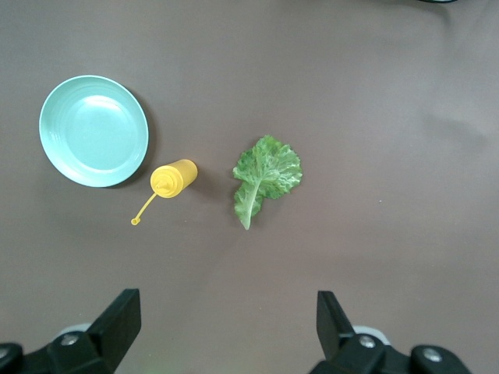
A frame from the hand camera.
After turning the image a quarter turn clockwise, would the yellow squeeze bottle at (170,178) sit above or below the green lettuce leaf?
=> Above
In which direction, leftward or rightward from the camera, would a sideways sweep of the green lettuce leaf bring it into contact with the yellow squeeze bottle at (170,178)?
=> Leftward
